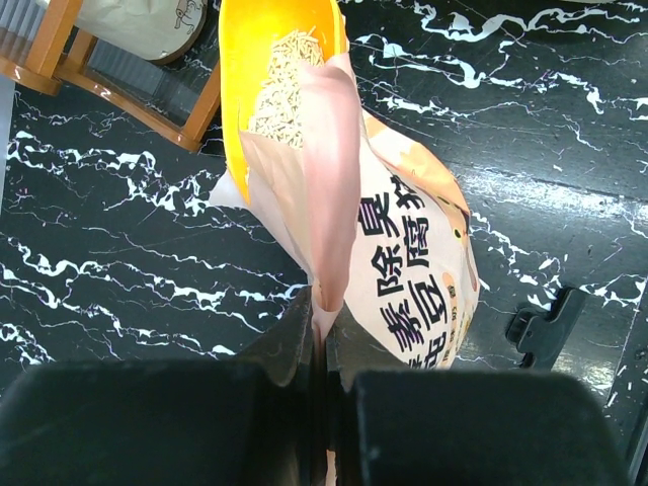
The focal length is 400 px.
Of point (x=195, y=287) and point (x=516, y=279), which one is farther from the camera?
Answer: point (x=195, y=287)
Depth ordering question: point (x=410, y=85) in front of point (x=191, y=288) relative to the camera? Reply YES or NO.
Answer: YES
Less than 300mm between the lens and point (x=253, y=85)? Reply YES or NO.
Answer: YES
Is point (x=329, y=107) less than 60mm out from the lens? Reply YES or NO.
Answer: NO
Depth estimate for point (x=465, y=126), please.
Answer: 354mm
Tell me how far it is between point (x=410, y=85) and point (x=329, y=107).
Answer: 296mm
